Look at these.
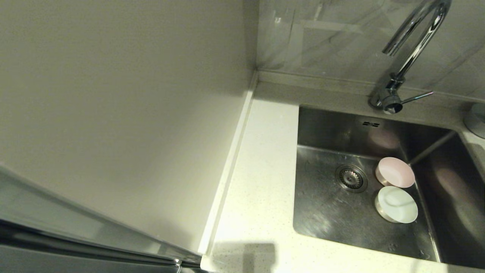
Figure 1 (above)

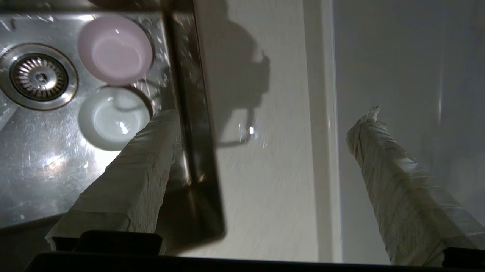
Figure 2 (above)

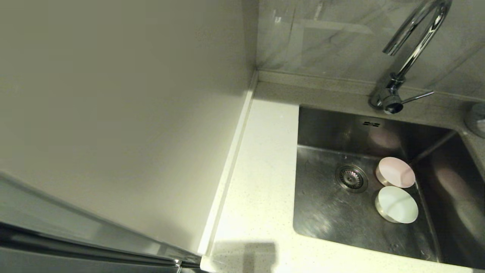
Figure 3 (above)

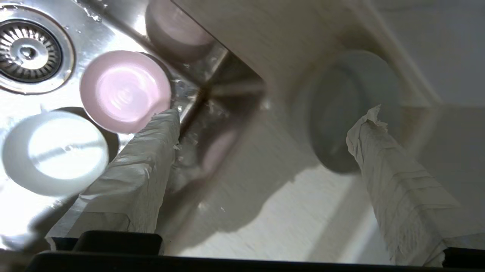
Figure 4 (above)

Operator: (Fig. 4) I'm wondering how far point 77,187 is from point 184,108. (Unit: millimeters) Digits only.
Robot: 216
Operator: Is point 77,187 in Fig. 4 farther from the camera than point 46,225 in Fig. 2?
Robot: No.
